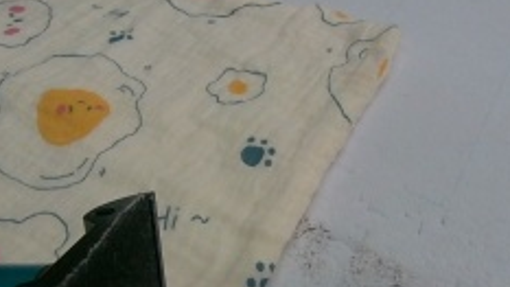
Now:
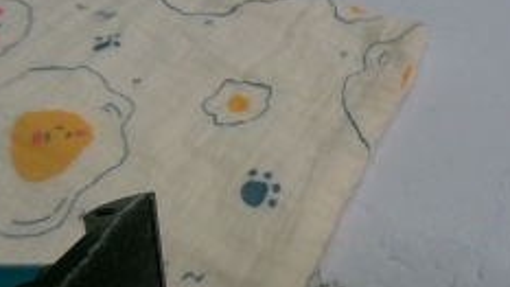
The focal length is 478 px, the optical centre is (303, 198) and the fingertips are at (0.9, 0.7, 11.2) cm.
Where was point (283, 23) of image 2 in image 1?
[277, 23]
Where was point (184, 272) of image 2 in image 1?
[193, 215]
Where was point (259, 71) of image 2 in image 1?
[256, 61]
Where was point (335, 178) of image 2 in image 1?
[322, 145]
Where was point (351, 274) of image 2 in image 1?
[334, 221]
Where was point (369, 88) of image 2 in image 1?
[351, 77]
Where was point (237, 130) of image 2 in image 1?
[237, 107]
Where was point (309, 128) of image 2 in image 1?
[299, 107]
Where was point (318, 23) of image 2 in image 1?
[307, 24]
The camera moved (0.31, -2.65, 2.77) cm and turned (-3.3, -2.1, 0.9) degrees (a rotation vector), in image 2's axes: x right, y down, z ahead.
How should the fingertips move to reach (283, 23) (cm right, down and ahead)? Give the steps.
Same point in image 1: (277, 23)
Lens distortion: small
Corrected for the turn = (277, 23) rotated by (3.3, 2.1, -0.9) degrees = (291, -8)
Parallax in y = -8 - 23 = -31 px
Pixels from centre = -8 - 198 = -206 px
Depth = (focal length * move down - pixels from centre * move ahead) / parallax = (478 * (-2.65) - (-206) * 2.77) / (-31) = (-1266.7 - (-570.62)) / (-31) = -696.08 / (-31) = 22.5 cm
Right of the camera = (x - centre x) * depth / focal length = (283 - 303) * 22.5 / 478 = -0.9 cm
Down from the camera = (y - centre y) * depth / focal length = (23 - 198) * 22.5 / 478 = -8.2 cm
Offset = (right, down, depth) - fingertips = (-0.9, -8.2, 22.5) - (0.9, 0.7, 11.2) = (-1.8, -8.9, 11.3) cm
Would closing now pinch that exact spot? no
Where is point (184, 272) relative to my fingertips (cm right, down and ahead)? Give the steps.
Same point in image 1: (193, 215)
Lens distortion: small
Corrected for the turn = (193, 215) rotated by (3.3, 2.1, -0.9) degrees = (211, 189)
Parallax in y = 189 - 272 = -83 px
Pixels from centre = 189 - 198 = -9 px
Depth = (focal length * move down - pixels from centre * move ahead) / parallax = (478 * (-2.65) - (-9) * 2.77) / (-83) = (-1266.7 - (-24.93)) / (-83) = -1241.77 / (-83) = 15.0 cm
Right of the camera = (x - centre x) * depth / focal length = (184 - 303) * 15.0 / 478 = -3.7 cm
Down from the camera = (y - centre y) * depth / focal length = (272 - 198) * 15.0 / 478 = 2.3 cm
Offset = (right, down, depth) - fingertips = (-3.7, 2.3, 15.0) - (0.9, 0.7, 11.2) = (-4.6, 1.6, 3.8) cm
Would closing now pinch that exact spot? no
